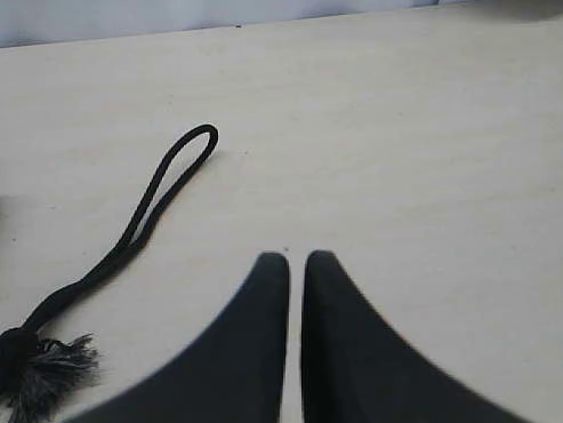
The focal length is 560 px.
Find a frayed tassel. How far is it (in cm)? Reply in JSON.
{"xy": [63, 367], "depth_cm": 30.3}
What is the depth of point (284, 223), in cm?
40.8
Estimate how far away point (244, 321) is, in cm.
8.4
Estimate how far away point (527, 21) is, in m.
0.734
